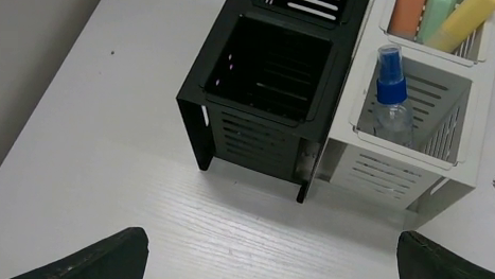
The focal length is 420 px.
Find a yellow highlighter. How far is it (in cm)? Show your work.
Pixel: (478, 5)
Edge pixels: (454, 12), (473, 31)
Size in pixels = sqrt((473 - 454)^2 + (31 - 12)^2) = 27 px
Physical size: about 2.1 cm
Distance from the camera = focal length * physical size / size in pixels = 420 * 2.1 / 27 = 32.7 cm
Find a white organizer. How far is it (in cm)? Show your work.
Pixel: (418, 182)
Edge pixels: (349, 73), (486, 116)
Size in pixels = sqrt((486 - 349)^2 + (116 - 73)^2) = 144 px
Physical size: about 10.5 cm
Distance from the camera = focal length * physical size / size in pixels = 420 * 10.5 / 144 = 30.6 cm
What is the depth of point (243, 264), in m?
0.380
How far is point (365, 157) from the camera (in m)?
0.306
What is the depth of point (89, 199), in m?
0.393
